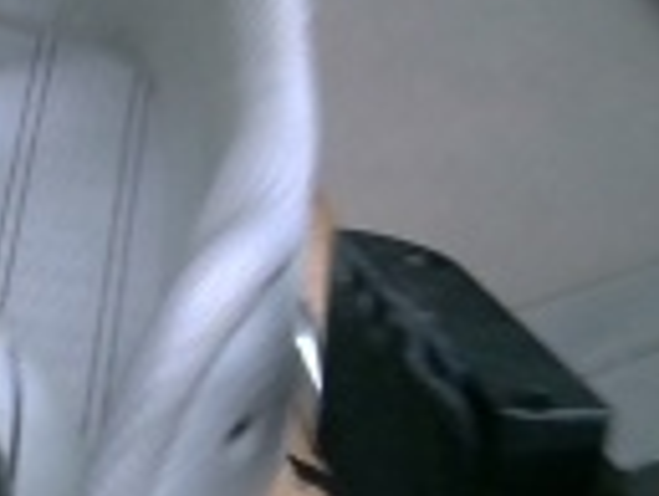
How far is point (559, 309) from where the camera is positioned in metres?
0.250

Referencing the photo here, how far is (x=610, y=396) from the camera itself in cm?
24.4

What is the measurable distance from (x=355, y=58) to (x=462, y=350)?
0.587 feet

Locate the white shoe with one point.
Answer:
[38,79]

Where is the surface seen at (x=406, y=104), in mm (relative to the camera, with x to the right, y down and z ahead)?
(15, -32, 260)

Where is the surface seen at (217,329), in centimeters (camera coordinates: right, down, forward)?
(-1.0, 0.7, 10.1)

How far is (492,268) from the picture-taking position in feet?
0.813

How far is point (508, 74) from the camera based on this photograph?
0.915ft

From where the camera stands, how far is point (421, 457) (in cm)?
8.8

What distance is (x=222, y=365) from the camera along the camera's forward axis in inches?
3.98

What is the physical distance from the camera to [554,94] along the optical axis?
28.2 centimetres

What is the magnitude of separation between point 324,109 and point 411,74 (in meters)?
0.027

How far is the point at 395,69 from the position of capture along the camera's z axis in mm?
264

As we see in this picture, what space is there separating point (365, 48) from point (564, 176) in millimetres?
53
